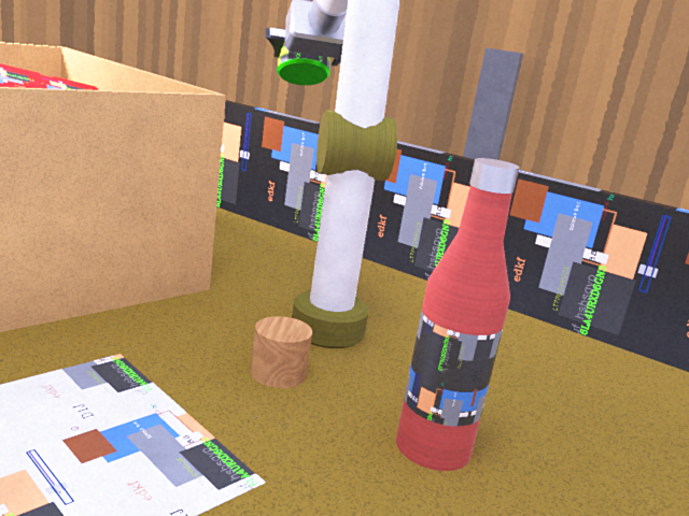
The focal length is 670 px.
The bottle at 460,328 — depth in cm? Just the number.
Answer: 46.8
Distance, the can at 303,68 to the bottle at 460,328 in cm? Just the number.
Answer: 68.4
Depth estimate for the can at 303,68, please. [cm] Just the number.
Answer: 103.9
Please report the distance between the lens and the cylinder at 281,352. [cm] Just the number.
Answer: 57.1
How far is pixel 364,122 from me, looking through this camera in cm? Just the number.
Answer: 60.7
